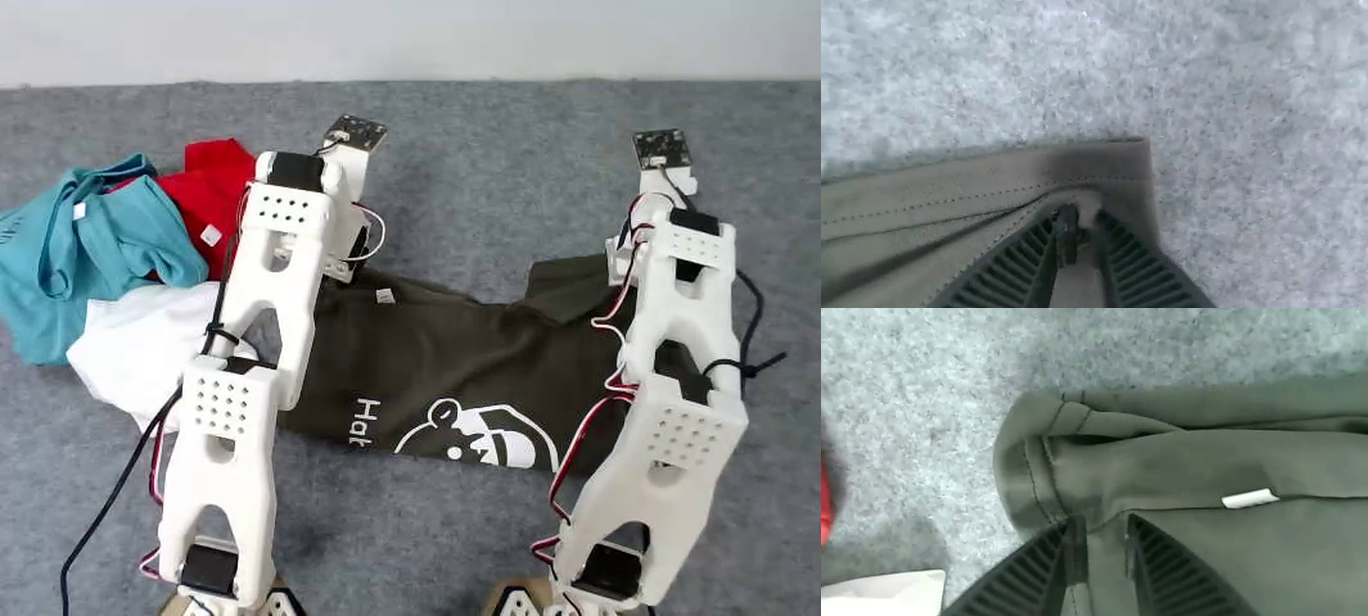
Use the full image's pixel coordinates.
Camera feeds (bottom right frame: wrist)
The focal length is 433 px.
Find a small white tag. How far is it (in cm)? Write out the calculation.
Position in the image: (1249, 500)
Edge pixels: (1223, 504), (1272, 494)
Size in the image = sqrt((1272 - 1223)^2 + (504 - 494)^2) = 50 px
Actual size ≈ 1.6 cm
Depth = focal length * actual size / size in the image = 433 * 1.6 / 50 = 13.9 cm
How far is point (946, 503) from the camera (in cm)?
17.0
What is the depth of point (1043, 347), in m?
0.154
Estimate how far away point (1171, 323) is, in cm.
15.2
